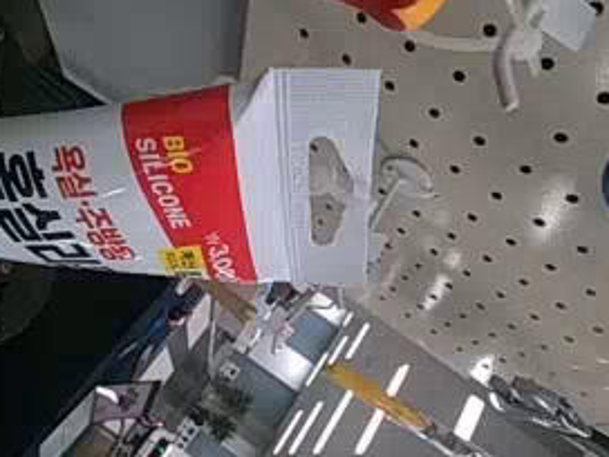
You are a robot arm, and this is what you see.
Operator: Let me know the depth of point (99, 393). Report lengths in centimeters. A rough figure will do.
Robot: The camera is separated from point (99, 393) by 156 cm.
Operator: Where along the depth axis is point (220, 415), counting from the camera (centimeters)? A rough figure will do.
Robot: The camera is separated from point (220, 415) by 602 cm.
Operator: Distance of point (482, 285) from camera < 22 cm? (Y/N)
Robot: N
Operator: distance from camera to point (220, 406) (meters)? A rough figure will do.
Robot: The z-distance from the camera to point (220, 406) is 6.06 m.
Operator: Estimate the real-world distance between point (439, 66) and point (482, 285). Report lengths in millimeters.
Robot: A straight line from point (439, 66) to point (482, 285) would be 186 mm long.
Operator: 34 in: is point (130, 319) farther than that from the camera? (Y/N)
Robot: Y
